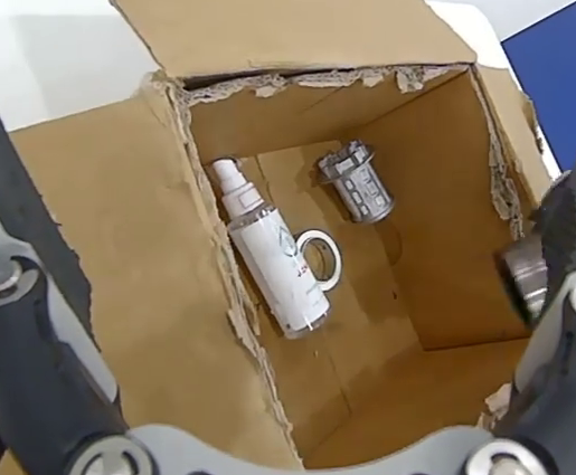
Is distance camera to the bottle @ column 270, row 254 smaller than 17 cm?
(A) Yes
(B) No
(B) No
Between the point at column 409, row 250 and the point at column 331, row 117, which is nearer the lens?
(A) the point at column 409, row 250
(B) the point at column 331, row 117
(B) the point at column 331, row 117
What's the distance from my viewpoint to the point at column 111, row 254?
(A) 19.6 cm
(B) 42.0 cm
(A) 19.6 cm
